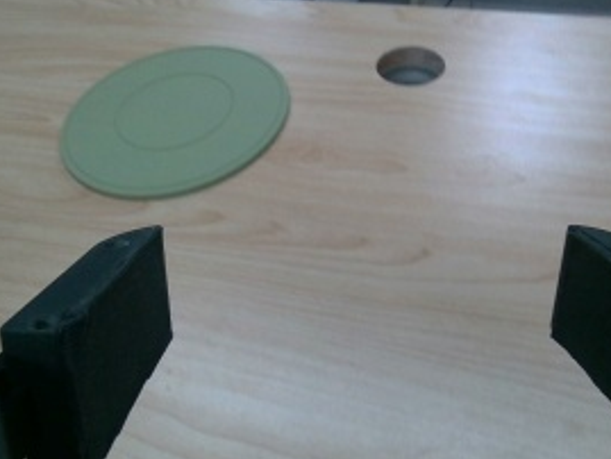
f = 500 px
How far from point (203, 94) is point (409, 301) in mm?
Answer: approximately 215 mm
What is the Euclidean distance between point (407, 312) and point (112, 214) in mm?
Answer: approximately 183 mm
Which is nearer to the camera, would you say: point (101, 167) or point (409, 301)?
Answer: point (409, 301)
